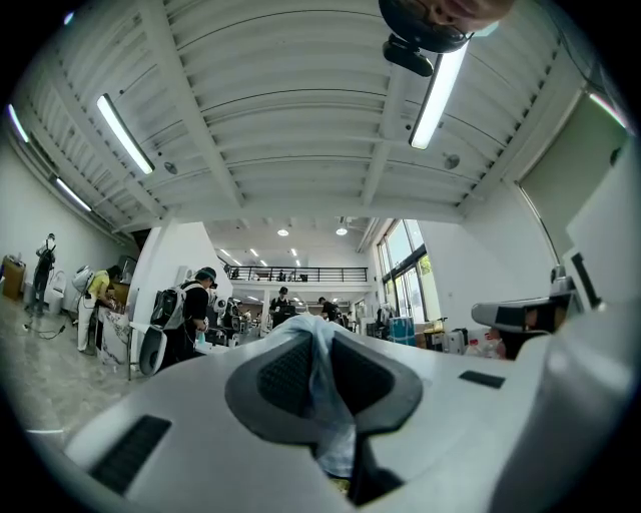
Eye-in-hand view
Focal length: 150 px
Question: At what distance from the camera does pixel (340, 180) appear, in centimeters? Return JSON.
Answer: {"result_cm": 198.3}

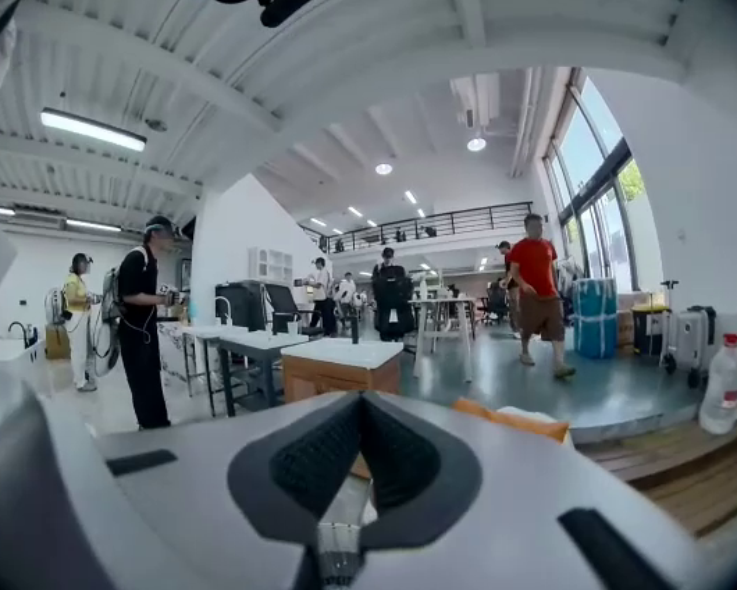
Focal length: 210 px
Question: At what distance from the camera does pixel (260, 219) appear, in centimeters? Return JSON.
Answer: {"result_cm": 418.2}

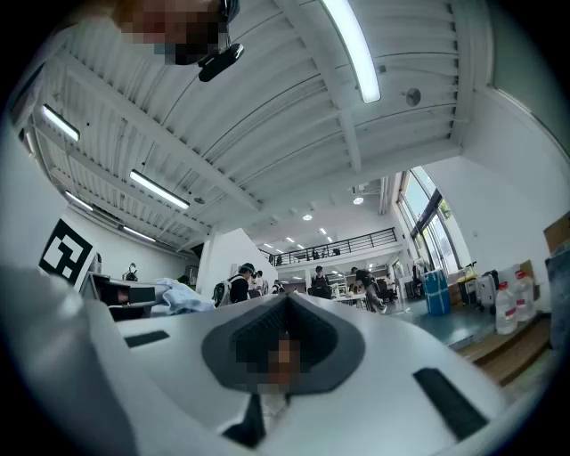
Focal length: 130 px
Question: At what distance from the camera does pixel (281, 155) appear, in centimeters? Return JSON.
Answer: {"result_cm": 181.3}

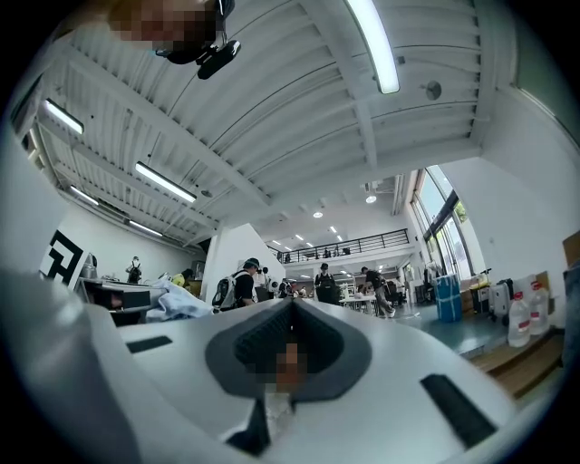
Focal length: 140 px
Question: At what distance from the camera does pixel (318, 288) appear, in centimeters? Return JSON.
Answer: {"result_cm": 279.8}

